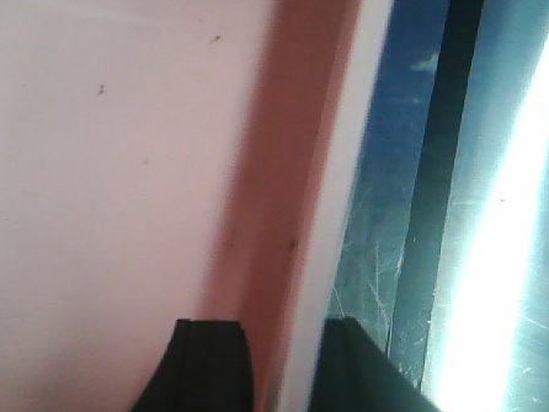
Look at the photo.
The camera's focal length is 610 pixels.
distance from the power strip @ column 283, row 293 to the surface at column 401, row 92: Not in this picture
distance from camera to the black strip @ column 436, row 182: 30.3 cm
